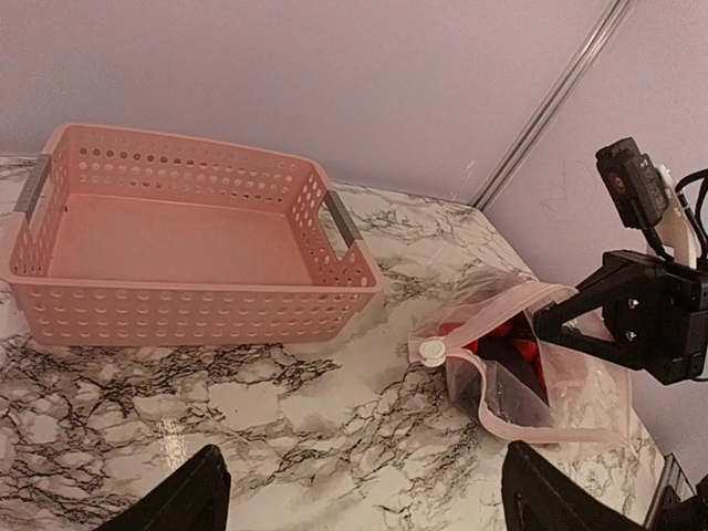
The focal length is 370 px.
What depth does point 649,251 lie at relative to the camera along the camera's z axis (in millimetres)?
202

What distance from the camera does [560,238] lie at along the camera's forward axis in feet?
2.384

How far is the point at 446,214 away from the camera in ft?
2.373

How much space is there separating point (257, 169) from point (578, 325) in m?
0.355

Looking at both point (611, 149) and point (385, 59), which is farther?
point (385, 59)

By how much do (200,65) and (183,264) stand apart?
0.253 metres

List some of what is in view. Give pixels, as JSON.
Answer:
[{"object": "white slider", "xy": [430, 352]}]

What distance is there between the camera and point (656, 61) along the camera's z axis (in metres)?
0.515

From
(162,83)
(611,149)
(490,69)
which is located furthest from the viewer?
(490,69)

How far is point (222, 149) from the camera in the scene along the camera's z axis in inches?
14.47

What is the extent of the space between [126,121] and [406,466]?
0.499 m

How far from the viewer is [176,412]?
0.770ft

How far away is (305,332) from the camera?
321 millimetres

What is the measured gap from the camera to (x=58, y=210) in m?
0.268

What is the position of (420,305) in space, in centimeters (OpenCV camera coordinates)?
(7.6, 4.2, 46.7)

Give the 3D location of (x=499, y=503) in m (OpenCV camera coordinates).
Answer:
(0.134, 0.223, 0.296)

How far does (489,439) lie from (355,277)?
223 mm

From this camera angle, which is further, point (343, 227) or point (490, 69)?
point (490, 69)
